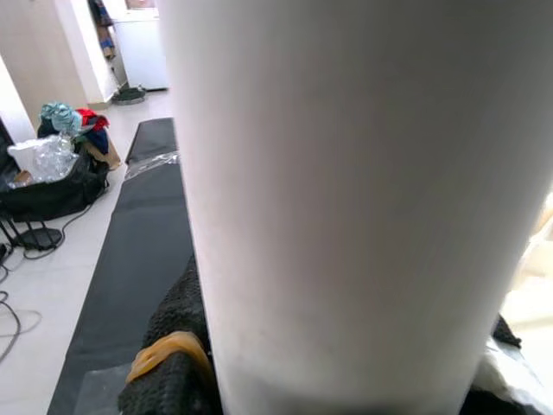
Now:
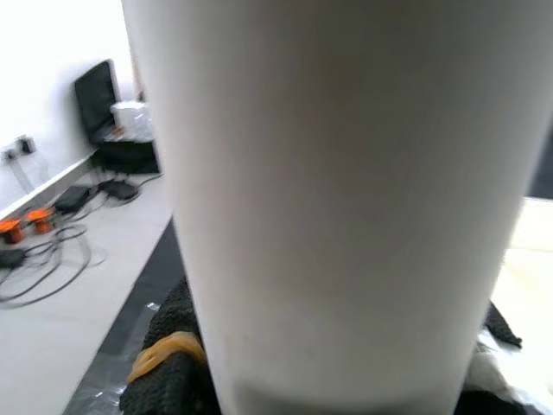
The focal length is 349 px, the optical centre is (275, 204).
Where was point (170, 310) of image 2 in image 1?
on the gripper
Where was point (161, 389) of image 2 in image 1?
on the gripper
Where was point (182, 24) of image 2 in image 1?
out of view
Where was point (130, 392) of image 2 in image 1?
on the gripper
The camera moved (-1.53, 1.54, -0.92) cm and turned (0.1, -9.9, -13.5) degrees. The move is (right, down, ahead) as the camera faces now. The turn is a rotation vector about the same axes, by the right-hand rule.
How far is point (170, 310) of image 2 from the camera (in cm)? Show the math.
In image 1: it moves with the camera, so can't triangulate
Estimated depth ≈ 7.3 cm
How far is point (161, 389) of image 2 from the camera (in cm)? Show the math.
In image 1: it moves with the camera, so can't triangulate
Estimated depth ≈ 6.3 cm
